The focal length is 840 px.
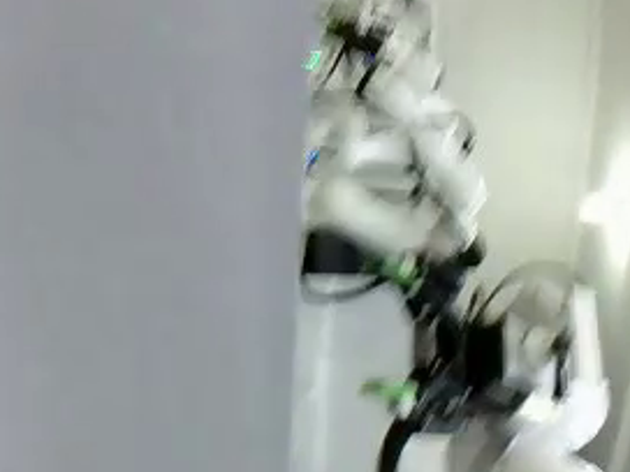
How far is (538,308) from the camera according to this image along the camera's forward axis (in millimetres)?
659

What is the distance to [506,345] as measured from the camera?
25.65 inches

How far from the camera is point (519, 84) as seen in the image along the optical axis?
535.1cm

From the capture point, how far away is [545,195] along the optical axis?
552.3 cm

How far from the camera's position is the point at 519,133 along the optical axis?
543.1 cm

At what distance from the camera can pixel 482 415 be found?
0.681 metres

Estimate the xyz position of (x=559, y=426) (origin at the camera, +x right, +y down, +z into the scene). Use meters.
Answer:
(0.223, 0.168, 0.721)

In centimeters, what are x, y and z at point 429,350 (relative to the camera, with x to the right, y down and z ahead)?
(9.3, 9.1, 66.4)

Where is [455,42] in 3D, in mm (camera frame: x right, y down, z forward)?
(919, -1262, 5316)

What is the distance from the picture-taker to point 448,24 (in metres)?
5.284

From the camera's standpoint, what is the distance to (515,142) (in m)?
5.453

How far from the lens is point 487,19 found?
17.254 ft

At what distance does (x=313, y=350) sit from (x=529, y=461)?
1.696 m
